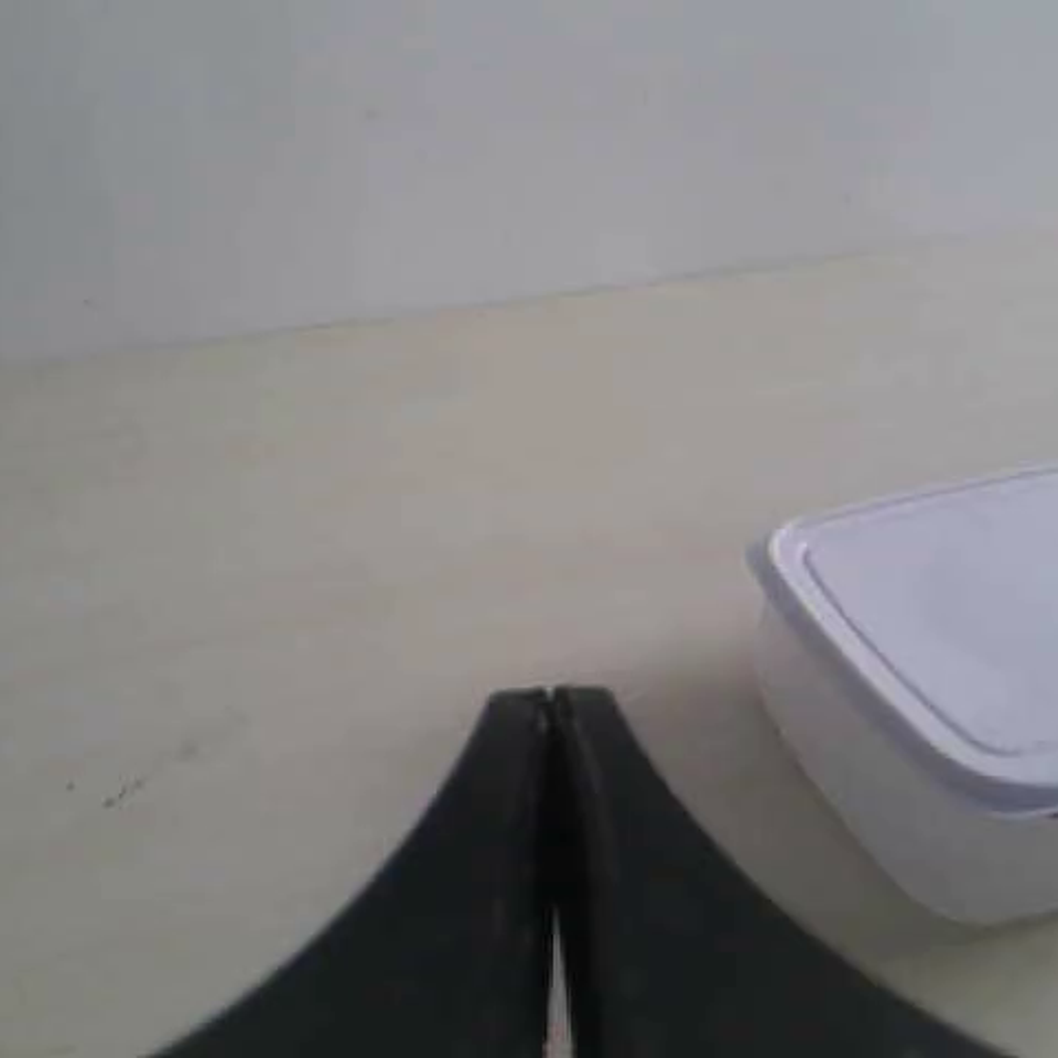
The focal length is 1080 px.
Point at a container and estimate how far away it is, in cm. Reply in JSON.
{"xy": [1017, 664], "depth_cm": 32.0}
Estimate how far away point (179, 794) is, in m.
0.36
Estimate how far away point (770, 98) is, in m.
0.69
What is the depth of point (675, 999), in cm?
6.3
